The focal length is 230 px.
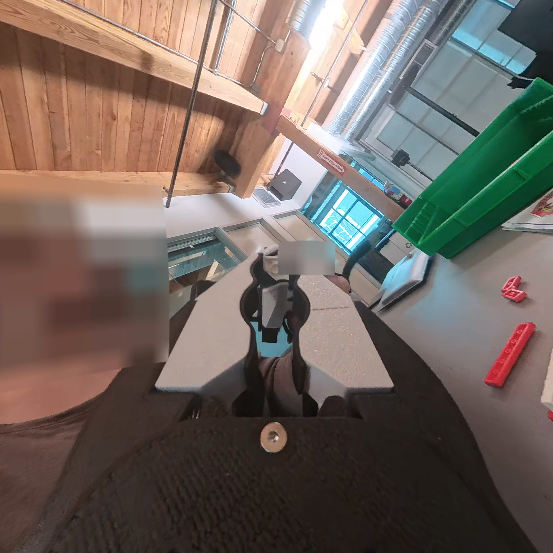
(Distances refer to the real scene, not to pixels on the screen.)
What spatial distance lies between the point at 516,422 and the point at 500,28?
649.6 centimetres

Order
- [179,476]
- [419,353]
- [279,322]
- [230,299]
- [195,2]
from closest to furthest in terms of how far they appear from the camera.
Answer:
1. [179,476]
2. [230,299]
3. [279,322]
4. [419,353]
5. [195,2]

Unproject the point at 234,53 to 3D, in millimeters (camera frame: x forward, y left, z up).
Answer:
(2611, 478, 2510)

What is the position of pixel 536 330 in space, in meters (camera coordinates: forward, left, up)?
(0.141, -0.158, -0.033)

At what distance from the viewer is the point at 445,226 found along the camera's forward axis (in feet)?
1.100

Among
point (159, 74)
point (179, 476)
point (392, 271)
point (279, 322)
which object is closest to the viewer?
point (179, 476)

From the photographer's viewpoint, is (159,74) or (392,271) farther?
(159,74)

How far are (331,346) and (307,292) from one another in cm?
3.0

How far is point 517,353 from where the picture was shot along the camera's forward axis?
0.133 m

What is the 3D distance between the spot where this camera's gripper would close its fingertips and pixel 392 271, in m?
0.644

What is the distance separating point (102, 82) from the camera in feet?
6.466

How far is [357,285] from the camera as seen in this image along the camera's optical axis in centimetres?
390.3

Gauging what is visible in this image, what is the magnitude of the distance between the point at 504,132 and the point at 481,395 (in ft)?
1.870

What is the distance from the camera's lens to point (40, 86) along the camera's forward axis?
67.98 inches

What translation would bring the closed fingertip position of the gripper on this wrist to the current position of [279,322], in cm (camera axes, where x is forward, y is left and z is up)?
(2.4, -0.3, -4.9)

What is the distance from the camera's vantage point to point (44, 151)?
6.623 feet

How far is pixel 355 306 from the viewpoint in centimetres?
9.2

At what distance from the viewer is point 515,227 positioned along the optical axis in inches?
10.24

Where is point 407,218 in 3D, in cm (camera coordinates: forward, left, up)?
(43.7, -24.6, 10.9)

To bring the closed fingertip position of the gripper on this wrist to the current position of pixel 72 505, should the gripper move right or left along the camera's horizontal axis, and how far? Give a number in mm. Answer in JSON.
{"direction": "left", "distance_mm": 38}

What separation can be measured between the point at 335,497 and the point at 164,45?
3152 mm

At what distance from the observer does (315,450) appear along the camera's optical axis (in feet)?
0.158

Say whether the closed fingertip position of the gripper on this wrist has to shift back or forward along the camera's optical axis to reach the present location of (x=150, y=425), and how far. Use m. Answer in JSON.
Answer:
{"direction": "back", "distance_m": 0.097}

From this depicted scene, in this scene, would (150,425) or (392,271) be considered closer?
(150,425)

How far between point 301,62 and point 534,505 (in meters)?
3.683

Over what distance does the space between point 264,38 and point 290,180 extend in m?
2.094
